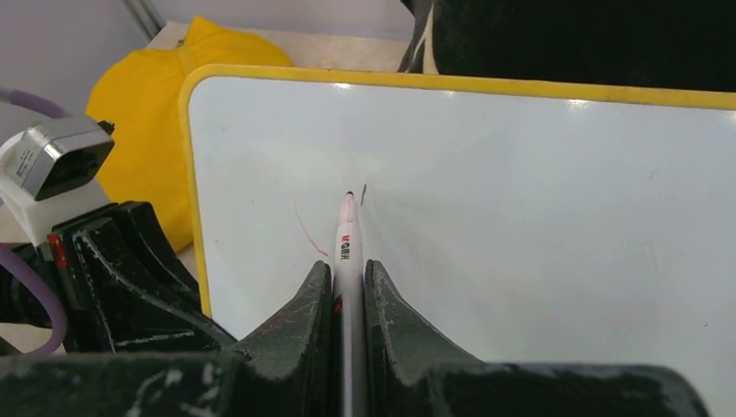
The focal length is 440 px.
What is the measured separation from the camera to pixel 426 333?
0.088m

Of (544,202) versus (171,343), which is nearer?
(544,202)

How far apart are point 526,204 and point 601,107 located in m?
0.047

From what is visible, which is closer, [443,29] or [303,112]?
[303,112]

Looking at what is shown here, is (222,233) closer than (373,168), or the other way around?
(373,168)

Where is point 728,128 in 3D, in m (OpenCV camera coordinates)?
(0.128, -0.028, 0.155)

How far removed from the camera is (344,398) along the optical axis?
9.0cm

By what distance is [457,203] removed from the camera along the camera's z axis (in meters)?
0.196

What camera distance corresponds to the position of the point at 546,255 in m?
0.192

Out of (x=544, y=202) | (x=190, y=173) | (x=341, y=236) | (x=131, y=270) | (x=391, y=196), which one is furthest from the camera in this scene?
(x=131, y=270)

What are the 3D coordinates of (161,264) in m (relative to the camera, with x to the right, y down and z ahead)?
(-0.133, 0.036, 0.281)

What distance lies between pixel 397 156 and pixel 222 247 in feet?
0.388

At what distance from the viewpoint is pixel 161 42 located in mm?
711

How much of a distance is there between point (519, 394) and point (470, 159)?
16.3 centimetres

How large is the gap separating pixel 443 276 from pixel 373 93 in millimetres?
91

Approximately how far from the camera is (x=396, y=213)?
0.208 meters

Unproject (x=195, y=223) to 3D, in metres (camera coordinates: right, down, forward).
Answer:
(-0.098, 0.009, 0.250)

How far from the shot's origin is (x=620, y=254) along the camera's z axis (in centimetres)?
18.1

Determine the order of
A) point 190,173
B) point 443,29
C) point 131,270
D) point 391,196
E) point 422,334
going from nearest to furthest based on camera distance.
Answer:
point 422,334
point 391,196
point 190,173
point 131,270
point 443,29

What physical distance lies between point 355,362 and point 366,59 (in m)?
0.551

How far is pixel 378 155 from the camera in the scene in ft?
0.659

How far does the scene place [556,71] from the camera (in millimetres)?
305

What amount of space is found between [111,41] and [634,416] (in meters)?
0.849
